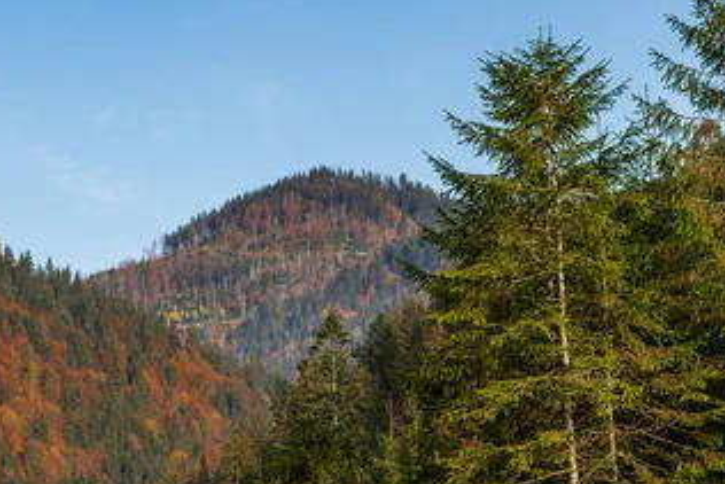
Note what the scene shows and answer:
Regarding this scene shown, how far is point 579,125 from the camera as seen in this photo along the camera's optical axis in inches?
602

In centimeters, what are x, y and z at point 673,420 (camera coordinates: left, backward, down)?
(-459, -1496, 266)

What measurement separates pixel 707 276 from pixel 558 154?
111 inches

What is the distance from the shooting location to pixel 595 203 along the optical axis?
49.1ft

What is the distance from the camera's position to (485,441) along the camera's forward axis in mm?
15617

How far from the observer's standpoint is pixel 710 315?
49.1 feet

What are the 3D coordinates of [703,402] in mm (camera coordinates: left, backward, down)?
(-5242, -15616, 2487)

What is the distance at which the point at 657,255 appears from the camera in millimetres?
16582

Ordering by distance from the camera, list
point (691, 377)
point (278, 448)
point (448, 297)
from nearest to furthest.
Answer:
point (691, 377), point (448, 297), point (278, 448)

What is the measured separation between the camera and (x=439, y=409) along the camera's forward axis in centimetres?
1549

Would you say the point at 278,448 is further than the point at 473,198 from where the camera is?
Yes

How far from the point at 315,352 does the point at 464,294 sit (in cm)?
2609

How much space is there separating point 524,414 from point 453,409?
133 centimetres

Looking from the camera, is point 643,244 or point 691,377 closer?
point 691,377

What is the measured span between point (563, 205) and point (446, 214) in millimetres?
2534

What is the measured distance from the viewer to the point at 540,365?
1510 centimetres

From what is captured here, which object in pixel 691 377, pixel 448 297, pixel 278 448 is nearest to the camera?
pixel 691 377

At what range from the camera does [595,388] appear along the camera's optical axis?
1386 centimetres

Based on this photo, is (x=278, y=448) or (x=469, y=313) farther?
(x=278, y=448)

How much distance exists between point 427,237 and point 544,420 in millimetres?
3591

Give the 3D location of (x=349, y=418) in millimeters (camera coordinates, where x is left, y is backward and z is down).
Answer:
(602, -44798, 8039)

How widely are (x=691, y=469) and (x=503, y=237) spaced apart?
411 cm

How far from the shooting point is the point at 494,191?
50.2 feet
